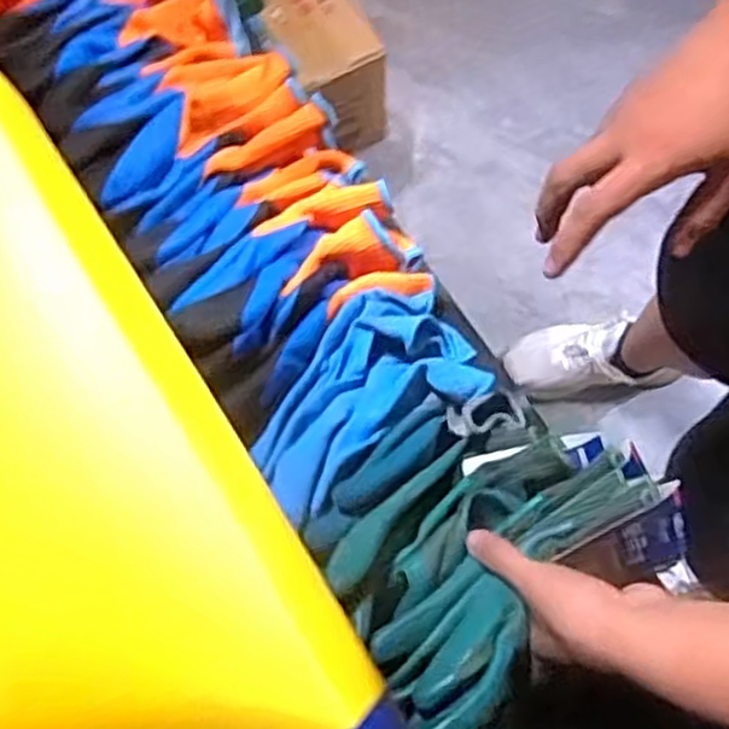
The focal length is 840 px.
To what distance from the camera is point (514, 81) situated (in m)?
1.48

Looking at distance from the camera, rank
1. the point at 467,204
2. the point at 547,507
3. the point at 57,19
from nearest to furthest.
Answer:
1. the point at 547,507
2. the point at 57,19
3. the point at 467,204

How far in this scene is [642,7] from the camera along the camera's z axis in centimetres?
149.5

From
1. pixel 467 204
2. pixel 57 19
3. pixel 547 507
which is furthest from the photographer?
pixel 467 204

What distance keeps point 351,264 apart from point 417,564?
0.22 metres

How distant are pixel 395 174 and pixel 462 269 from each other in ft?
0.68

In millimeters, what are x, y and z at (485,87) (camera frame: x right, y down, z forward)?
(220, -510, 1479)

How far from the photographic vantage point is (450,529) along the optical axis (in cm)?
56.7

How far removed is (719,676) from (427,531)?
0.20 meters

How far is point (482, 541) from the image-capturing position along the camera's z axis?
0.56 metres

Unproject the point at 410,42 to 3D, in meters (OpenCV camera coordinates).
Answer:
(0.085, -0.600, 1.491)

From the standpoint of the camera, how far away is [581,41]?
4.908 feet

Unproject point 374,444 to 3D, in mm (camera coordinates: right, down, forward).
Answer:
(6, 51, 579)

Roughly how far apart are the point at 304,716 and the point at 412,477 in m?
0.40

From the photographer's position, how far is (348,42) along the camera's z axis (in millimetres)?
1217

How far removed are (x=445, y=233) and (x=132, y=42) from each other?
805 mm

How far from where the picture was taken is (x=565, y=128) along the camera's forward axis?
4.770 feet

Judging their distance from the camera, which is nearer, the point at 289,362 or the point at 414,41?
the point at 289,362

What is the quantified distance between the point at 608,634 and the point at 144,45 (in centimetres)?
56.0

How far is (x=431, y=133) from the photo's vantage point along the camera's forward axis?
4.772 feet

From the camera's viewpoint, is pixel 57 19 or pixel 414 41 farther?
pixel 414 41

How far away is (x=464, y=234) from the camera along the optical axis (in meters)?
1.41
